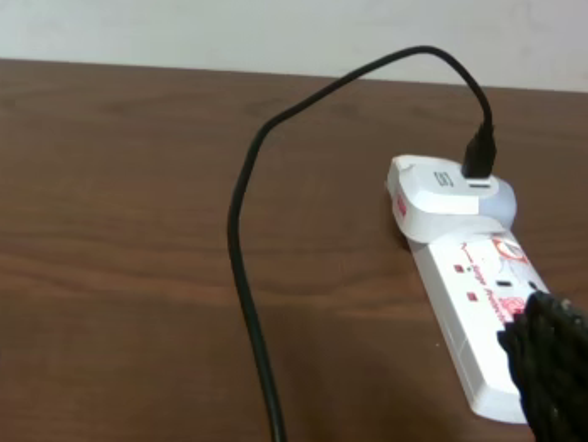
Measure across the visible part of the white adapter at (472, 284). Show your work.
True size ≈ 6.2 cm
Edges: (430, 301), (527, 263)
Size in the image = √((527 - 430)² + (301 - 263)²) = 104 px
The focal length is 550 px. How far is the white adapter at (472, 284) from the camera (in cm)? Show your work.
Distance = focal length · true size / size in the image = 550 · 6.2 / 104 = 32.8 cm
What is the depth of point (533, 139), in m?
0.509
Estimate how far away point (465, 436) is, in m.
0.255
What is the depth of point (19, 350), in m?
0.288
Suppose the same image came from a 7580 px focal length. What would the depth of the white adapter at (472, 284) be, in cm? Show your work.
Distance = focal length · true size / size in the image = 7580 · 6.2 / 104 = 451.9 cm
